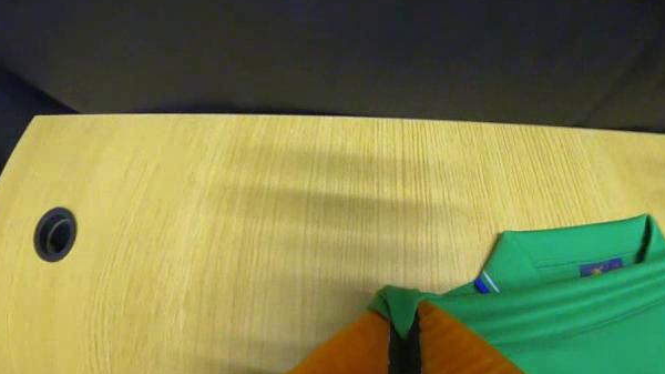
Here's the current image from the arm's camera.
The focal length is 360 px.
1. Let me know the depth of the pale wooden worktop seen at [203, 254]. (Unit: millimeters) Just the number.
222
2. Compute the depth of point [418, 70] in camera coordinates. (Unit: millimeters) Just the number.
236
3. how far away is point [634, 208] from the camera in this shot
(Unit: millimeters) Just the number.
216
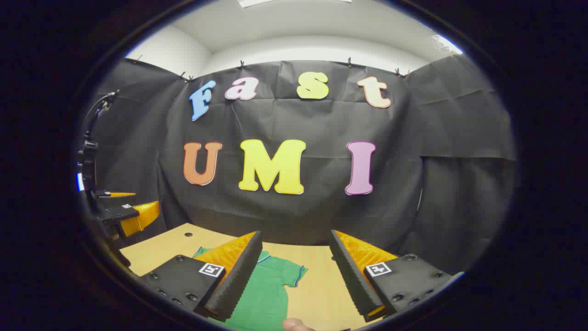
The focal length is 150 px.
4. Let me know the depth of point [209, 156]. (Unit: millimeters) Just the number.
798
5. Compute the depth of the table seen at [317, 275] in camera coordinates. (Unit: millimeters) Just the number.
465
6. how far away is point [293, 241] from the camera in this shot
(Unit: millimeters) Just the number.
759
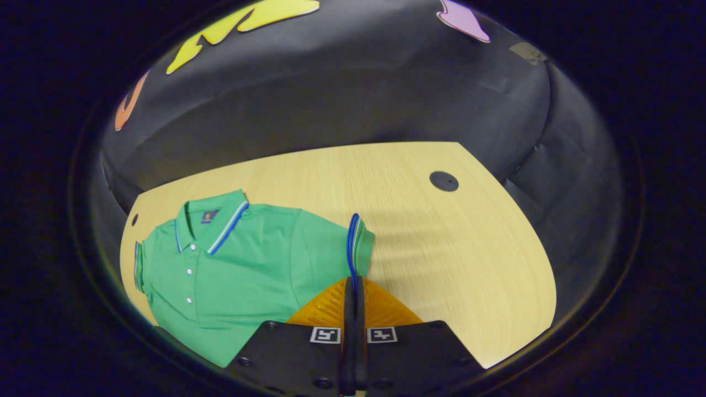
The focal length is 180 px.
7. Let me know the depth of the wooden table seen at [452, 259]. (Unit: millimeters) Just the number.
180
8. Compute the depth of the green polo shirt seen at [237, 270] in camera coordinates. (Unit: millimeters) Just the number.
166
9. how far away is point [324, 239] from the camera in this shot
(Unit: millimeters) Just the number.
208
